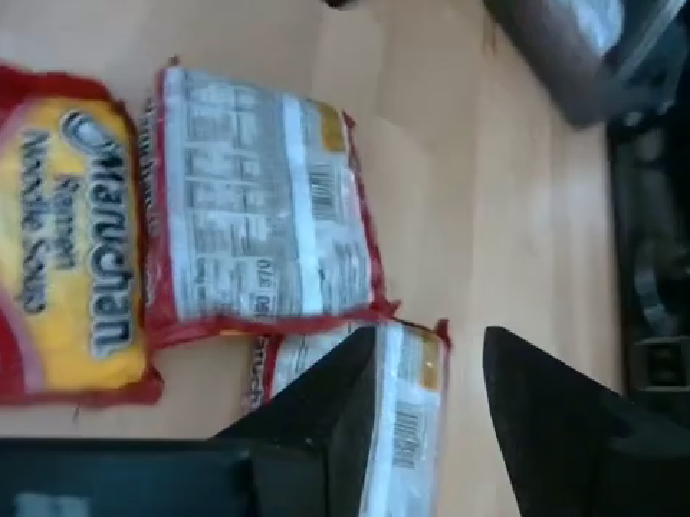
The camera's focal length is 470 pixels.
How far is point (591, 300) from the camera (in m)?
0.424
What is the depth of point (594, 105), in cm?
43.7
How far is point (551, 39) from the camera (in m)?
0.420
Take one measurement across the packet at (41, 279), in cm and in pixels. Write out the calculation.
Real span ≈ 12.4 cm
Opposite edges: (41, 73), (41, 401)
Apparent span = 401 − 73 = 328 px
